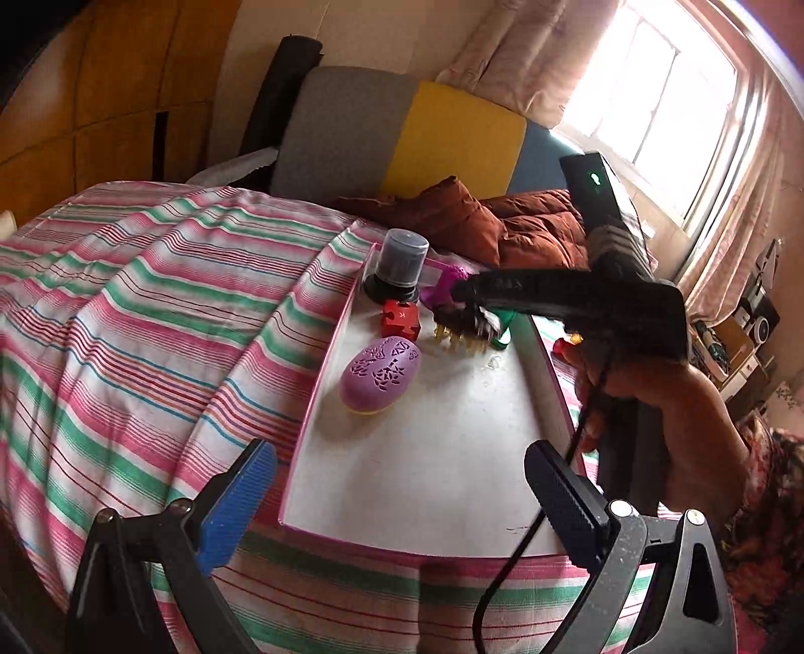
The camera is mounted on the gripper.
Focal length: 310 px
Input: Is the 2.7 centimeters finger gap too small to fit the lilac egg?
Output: Yes
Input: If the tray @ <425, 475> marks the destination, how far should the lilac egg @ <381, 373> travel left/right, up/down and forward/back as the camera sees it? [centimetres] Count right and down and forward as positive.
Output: [2.8, 6.4, -1.2]
